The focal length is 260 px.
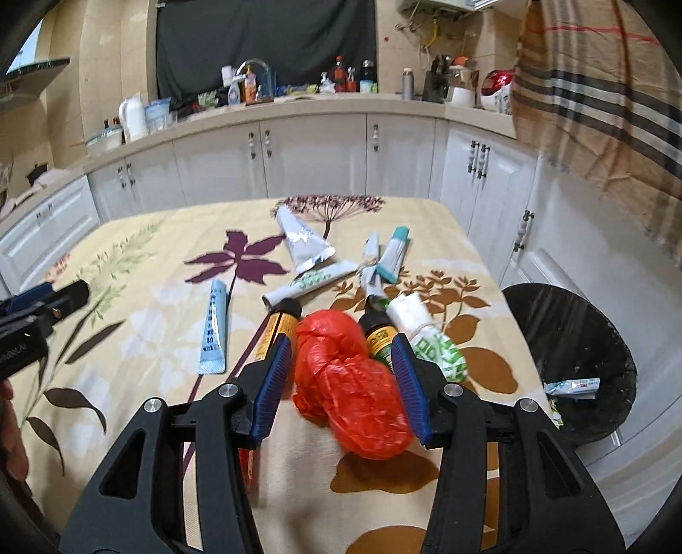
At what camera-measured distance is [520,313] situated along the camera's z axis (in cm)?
34.7

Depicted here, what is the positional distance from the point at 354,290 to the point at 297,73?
63.01 inches

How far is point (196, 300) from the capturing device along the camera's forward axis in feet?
0.733

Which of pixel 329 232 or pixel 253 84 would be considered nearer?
pixel 329 232

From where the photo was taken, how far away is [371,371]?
125mm

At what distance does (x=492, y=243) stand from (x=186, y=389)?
2.747 ft

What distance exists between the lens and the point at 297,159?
1018mm

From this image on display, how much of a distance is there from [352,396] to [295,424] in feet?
0.177

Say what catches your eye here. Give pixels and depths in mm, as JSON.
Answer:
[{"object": "yellow label", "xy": [377, 336], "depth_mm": 165}, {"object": "squashed silver tube", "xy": [302, 243], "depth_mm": 264}, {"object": "flat light blue tube", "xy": [212, 328], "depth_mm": 184}, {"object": "teal cap", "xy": [401, 233], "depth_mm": 281}, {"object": "orange label", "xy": [279, 326], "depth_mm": 172}, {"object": "crumpled red plastic bag", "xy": [350, 391], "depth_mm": 112}]

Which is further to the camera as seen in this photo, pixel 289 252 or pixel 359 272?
pixel 289 252

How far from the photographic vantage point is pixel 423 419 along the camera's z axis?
0.068 meters

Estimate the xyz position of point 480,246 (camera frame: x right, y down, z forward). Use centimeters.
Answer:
(47.3, -9.8, 81.3)

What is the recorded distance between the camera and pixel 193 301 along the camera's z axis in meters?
0.224

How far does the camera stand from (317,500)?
0.325ft

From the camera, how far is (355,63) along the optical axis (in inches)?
47.43

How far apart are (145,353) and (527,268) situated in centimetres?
75.8

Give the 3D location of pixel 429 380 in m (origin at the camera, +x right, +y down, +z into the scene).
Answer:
(0.031, 0.037, 0.084)

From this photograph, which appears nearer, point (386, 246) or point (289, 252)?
point (386, 246)
